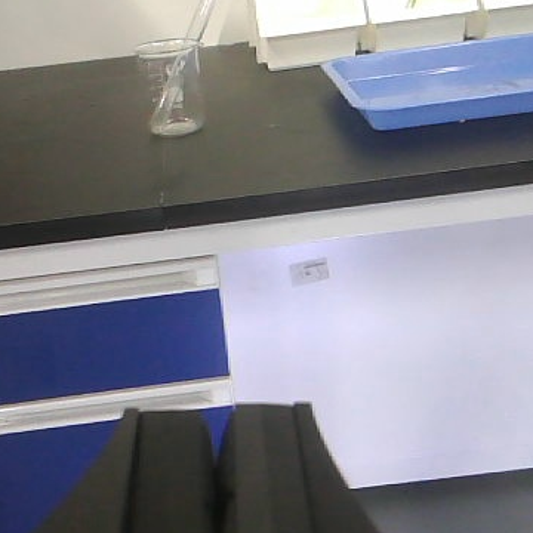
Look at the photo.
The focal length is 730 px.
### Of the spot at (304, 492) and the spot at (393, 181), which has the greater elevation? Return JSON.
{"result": "spot at (304, 492)"}

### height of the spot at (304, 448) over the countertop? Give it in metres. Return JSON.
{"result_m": 0.190}

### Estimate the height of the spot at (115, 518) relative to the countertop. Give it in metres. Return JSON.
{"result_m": 0.196}

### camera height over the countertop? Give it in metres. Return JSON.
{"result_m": 0.261}

